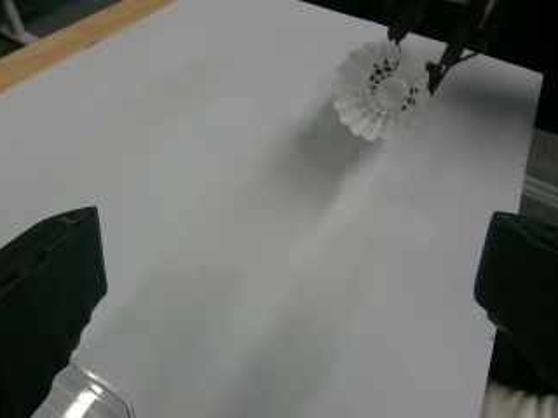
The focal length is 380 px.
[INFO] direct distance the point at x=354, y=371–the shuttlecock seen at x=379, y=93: 21 cm.
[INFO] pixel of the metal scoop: No metal scoop in view.
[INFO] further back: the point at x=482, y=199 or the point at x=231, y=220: The point at x=482, y=199.
